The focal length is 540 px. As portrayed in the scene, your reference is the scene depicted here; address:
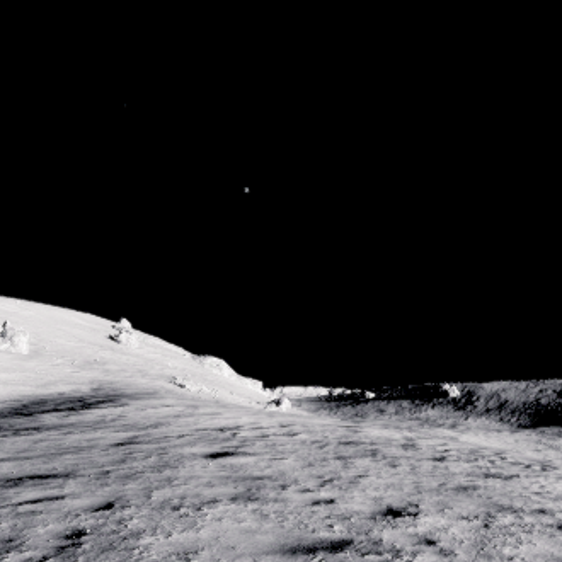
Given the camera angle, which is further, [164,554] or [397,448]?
[397,448]

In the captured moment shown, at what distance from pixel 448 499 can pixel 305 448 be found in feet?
19.3

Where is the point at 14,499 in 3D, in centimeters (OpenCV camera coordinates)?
(-387, 320, 708)

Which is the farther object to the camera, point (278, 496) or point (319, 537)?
point (278, 496)

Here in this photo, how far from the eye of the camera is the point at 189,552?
5.07m

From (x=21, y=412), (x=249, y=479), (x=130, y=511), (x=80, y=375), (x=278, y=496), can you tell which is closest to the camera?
(x=130, y=511)

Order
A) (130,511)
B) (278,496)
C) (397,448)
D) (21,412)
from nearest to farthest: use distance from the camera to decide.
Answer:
(130,511), (278,496), (397,448), (21,412)

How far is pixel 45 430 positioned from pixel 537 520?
47.6 ft

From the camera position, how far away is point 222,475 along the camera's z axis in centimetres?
972

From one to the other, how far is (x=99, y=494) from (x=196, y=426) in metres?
11.2

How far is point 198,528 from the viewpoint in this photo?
6.11m

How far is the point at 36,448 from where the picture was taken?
41.2 ft

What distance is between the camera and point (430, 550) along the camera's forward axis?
242 inches

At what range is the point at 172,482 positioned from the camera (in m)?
8.79

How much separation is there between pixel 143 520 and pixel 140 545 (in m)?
1.05

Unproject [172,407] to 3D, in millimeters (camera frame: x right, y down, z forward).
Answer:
(-5580, 6577, 26718)

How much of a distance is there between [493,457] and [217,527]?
44.1ft

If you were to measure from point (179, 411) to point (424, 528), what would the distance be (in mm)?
19273

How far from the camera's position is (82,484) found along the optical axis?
837cm

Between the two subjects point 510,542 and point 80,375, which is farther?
point 80,375

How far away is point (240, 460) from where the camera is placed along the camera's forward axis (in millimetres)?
11754

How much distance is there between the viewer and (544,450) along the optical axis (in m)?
58.7

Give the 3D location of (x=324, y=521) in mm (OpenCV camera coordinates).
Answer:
(539, 3174, 6979)
